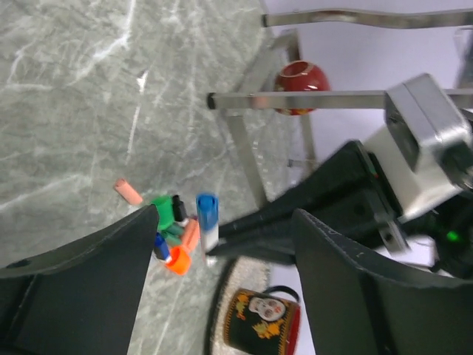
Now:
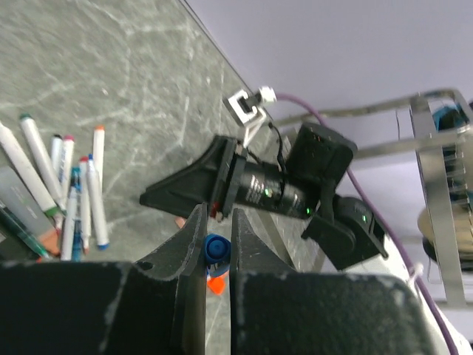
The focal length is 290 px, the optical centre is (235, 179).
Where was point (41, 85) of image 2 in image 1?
out of view
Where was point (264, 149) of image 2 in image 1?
[253, 58]
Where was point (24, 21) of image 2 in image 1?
out of view
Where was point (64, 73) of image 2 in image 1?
out of view
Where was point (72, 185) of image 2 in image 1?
out of view
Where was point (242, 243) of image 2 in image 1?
on the gripper
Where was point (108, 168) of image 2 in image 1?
out of view
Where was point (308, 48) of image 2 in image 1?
out of view
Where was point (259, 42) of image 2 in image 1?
out of view
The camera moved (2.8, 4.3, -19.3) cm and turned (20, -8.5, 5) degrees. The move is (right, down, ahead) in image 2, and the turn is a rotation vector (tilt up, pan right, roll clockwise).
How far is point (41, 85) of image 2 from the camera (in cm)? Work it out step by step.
Same point in image 1: out of view, so can't triangulate
Depth by eye: about 31.8 cm
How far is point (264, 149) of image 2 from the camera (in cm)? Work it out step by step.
Same point in image 1: (253, 58)
Lens distortion: small
Corrected for the turn = (253, 58) rotated by (-20, 8.5, -5) degrees = (288, 162)
Shift in x = 288 - 264 = 24 px
Pixels from centre = 288 - 235 = 53 px
Depth = (focal length * move right - pixels from centre * move ahead) / shift = (290 * 2.8 - 53 * (-19.3)) / 24 = (812 - (-1022.9)) / 24 = 1834.9 / 24 = 76.5 cm
